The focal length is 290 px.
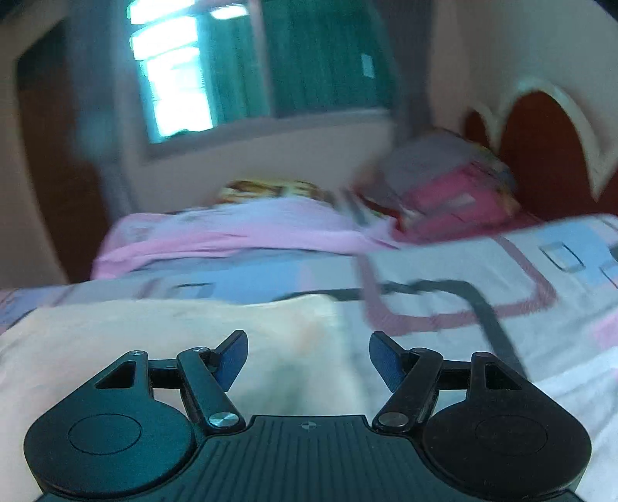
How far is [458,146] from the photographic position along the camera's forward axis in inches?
43.17

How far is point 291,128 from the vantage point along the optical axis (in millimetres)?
1509

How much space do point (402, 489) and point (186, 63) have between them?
1972mm

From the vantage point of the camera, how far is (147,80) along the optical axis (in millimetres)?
1325

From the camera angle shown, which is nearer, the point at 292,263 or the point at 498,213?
the point at 292,263

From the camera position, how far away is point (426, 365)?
0.267 ft

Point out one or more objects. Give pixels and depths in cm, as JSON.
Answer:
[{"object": "red headboard", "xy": [541, 155], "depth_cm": 82.8}]

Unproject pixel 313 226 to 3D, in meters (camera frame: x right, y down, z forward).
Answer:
(0.007, -0.086, 0.608)

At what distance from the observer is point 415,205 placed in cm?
104.8

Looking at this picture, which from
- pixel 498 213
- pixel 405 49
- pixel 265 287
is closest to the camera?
pixel 265 287

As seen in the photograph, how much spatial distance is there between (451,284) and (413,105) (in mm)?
1488

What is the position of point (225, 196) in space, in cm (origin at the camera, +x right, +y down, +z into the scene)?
(-39.6, -33.1, 128.0)

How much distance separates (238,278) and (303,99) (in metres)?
1.46

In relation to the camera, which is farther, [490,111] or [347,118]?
[347,118]

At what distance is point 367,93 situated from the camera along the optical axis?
4.759 ft

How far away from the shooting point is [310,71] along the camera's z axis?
138.5 cm

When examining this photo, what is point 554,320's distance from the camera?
0.734ft

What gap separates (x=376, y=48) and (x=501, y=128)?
86.2cm
